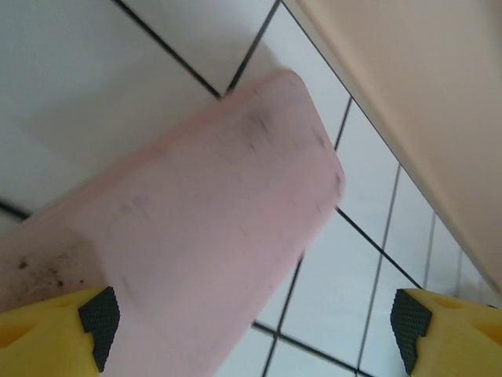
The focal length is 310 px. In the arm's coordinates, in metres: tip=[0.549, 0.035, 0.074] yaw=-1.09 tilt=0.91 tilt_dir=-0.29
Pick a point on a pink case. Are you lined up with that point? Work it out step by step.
Pink case: pixel (203, 236)
Spot straight below the gripper: (175, 283)
Gap right in the picture ≈ 0.013 m
Gap up in the picture ≈ 0.020 m
Picture right, in the arm's axes = (cos(yaw), sin(yaw)) = (cos(-1.09), sin(-1.09)) = (0.462, -0.887)
Picture up, in the arm's axes = (-sin(yaw), cos(yaw)) = (0.887, 0.462)
Move = gap right * picture right + gap up * picture up = 0.013 * (0.462, -0.887) + 0.020 * (0.887, 0.462) = (0.024, -0.002) m
Target = tip + move = (0.549, 0.035) + (0.024, -0.002) = (0.573, 0.033) m
Distance to move = sqrt(0.024^2 + (-0.002)^2) = 0.024 m
Lined up (within 0.02 m)? 0.024 >= 0.02, so no
